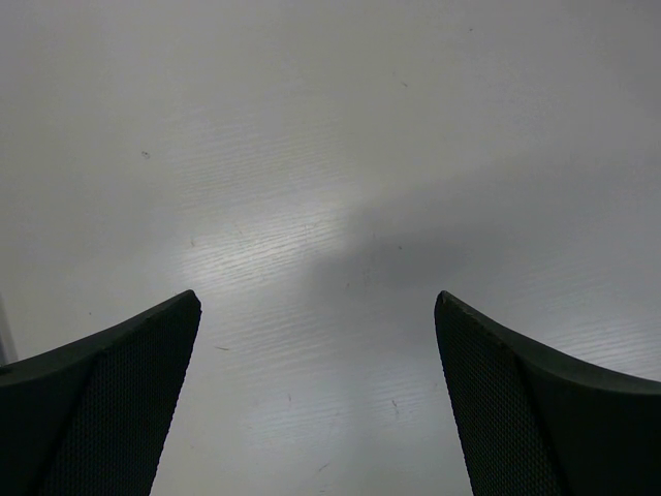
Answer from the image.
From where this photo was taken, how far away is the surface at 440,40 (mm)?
311 mm.
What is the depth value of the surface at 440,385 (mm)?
321 mm.
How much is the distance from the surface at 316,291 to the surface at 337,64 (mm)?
179 mm.
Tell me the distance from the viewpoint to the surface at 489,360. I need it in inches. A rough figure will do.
4 in.
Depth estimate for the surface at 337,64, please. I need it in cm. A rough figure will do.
32 cm.
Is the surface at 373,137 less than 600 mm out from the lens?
Yes.
